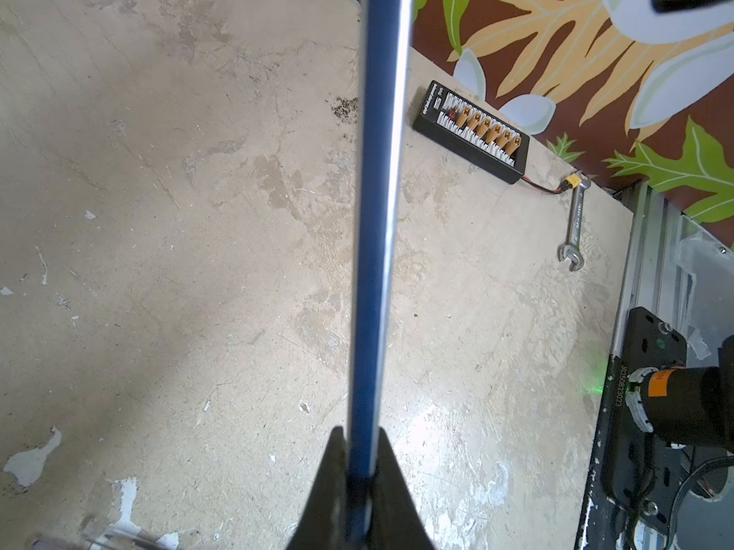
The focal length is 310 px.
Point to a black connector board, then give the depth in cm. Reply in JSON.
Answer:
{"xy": [474, 131], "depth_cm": 37.6}

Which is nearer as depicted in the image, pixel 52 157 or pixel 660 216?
pixel 52 157

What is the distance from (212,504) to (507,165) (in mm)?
413

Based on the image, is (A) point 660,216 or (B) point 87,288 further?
(A) point 660,216

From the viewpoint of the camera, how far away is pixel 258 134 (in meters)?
0.309

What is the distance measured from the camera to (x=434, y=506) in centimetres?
24.5

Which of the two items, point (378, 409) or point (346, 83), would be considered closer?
point (378, 409)

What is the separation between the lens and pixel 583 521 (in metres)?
0.276

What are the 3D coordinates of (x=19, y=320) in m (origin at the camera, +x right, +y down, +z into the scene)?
(-0.241, 0.029, 0.206)

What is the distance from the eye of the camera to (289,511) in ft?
0.710

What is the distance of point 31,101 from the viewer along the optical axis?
0.840 feet

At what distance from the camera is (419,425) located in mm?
261

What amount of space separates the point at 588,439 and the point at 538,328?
0.339ft

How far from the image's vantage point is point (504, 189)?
38.3cm

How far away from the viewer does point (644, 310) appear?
1.201 feet

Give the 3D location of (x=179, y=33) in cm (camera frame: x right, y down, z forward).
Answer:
(-20.3, -24.5, 32.4)

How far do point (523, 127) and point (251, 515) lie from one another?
571 mm

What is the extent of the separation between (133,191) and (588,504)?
0.471m
